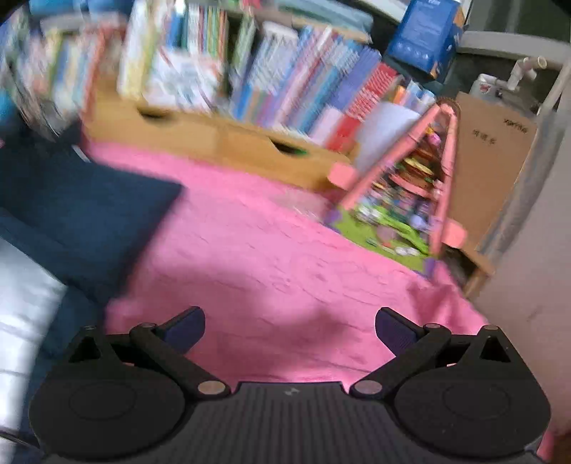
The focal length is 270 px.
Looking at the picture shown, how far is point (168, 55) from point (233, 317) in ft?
1.296

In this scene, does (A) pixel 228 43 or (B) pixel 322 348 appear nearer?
(B) pixel 322 348

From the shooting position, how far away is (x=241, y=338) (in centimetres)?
17.0

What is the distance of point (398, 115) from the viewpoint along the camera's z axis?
15.28 inches

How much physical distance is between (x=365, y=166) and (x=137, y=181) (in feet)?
1.164

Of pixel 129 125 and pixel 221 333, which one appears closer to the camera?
pixel 221 333

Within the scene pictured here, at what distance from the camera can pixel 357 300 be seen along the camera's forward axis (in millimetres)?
252

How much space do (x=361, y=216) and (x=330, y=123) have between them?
0.219 meters

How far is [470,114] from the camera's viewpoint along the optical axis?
360 mm

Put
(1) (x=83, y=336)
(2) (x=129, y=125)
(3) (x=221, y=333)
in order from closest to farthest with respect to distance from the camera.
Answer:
1. (1) (x=83, y=336)
2. (3) (x=221, y=333)
3. (2) (x=129, y=125)

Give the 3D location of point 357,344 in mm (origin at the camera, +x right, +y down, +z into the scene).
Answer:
(53, 78, 201)

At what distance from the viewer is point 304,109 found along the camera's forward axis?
1.428 feet

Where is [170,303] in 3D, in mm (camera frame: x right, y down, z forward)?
(-84, 39, 171)

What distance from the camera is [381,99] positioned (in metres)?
0.431

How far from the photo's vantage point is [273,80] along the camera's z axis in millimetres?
380

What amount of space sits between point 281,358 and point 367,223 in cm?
23.9

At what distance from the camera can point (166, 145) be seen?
14.80 inches

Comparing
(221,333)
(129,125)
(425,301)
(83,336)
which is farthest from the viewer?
(129,125)

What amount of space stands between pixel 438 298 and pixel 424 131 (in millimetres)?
197

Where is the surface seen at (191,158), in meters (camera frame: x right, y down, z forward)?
(-0.163, -0.145, 0.398)

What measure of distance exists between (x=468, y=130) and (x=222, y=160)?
0.435 m

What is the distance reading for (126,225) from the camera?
0.184m

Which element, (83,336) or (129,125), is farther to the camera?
(129,125)
